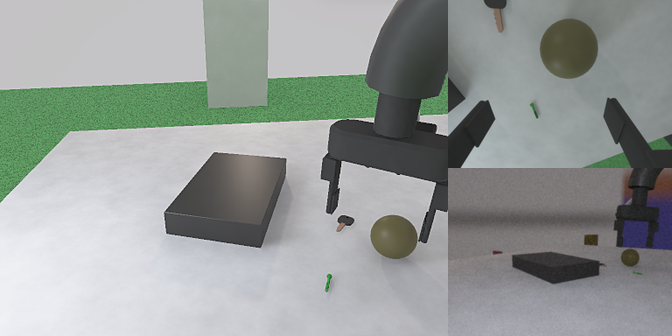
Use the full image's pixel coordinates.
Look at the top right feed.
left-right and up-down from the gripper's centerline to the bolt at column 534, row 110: 3.2 centimetres to the left, then 6.1 centimetres down.
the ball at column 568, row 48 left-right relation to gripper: Right.
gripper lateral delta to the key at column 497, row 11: 6.0 centimetres to the left.
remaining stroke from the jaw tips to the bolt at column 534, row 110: 6.7 centimetres.
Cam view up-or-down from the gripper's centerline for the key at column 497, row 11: Up.
